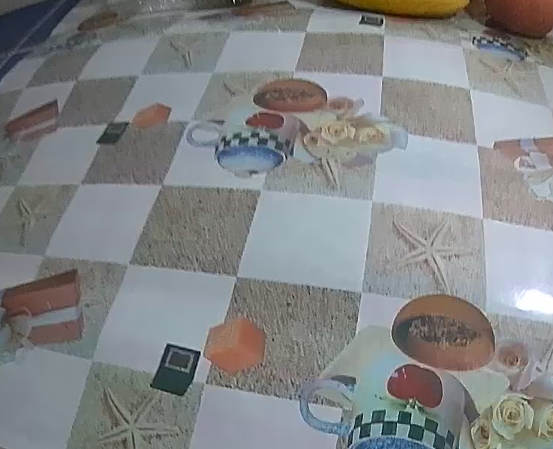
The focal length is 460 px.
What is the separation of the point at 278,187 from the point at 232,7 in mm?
259

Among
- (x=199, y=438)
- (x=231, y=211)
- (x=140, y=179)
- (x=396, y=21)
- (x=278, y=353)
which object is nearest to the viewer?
(x=199, y=438)

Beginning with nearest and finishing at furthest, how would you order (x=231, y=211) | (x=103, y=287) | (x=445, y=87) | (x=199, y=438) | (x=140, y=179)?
(x=199, y=438) → (x=103, y=287) → (x=231, y=211) → (x=140, y=179) → (x=445, y=87)

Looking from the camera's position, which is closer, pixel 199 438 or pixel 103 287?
pixel 199 438

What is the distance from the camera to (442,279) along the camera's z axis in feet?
0.76

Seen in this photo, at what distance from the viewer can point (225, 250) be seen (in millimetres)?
257

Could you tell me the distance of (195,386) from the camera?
209 mm

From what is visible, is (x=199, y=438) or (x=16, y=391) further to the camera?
(x=16, y=391)

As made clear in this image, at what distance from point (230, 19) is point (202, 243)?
261 mm

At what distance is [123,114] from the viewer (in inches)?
13.75

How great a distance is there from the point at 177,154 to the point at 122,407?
175mm

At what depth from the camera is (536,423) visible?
0.18m

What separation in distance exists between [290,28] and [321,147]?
160 millimetres

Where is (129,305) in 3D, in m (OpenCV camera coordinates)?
(-0.082, 0.043, 0.243)

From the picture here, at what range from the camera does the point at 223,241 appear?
0.26 m

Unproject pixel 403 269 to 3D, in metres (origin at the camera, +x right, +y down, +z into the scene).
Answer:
(0.067, 0.022, 0.237)

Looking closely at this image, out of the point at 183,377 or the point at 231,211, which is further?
the point at 231,211

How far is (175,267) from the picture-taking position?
0.836ft

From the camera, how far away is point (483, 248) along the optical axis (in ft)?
0.79

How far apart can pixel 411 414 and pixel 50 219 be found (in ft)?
0.85

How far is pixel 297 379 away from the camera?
206 mm

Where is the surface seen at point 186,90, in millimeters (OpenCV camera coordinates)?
(-70, -111, 355)

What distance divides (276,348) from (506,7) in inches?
14.50
